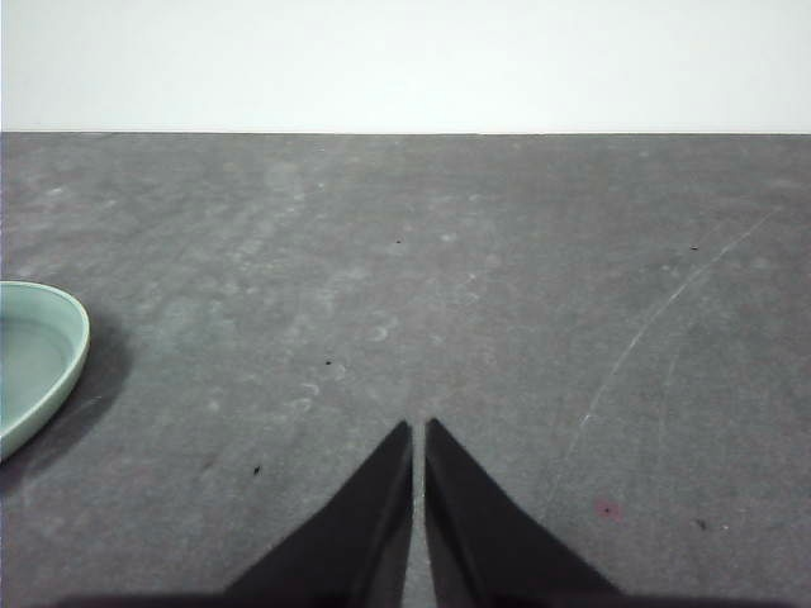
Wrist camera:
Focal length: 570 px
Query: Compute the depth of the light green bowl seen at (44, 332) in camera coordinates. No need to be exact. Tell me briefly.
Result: 36 centimeters from the camera.
